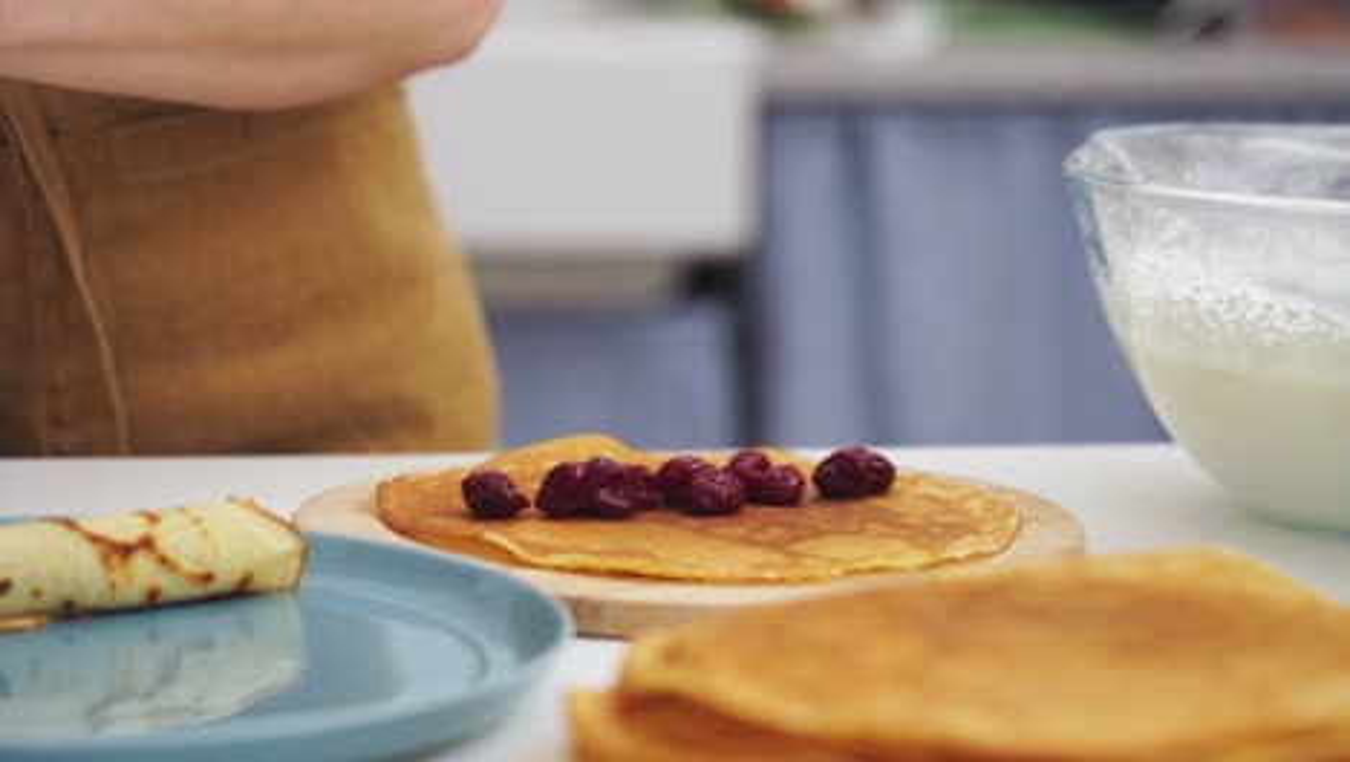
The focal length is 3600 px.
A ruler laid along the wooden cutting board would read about ten inches.
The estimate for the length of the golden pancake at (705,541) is eight inches.
